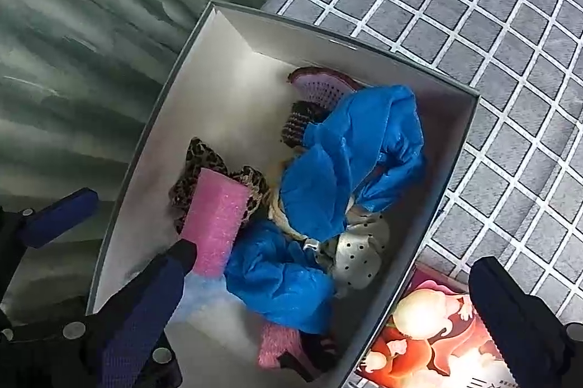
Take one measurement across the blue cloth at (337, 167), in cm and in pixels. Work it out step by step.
Real size ≈ 9.5 cm
Endpoints: (280, 199), (419, 124)
Size in the image = √((419 − 280)² + (199 − 124)²) = 158 px
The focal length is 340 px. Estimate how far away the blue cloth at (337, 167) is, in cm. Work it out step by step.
Depth = focal length × real size / size in the image = 340 × 9.5 / 158 = 20.4 cm
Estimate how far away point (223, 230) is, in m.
0.22
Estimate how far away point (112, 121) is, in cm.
66.2
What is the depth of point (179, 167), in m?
0.29
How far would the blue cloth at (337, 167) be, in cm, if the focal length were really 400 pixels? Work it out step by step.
Depth = focal length × real size / size in the image = 400 × 9.5 / 158 = 24.1 cm
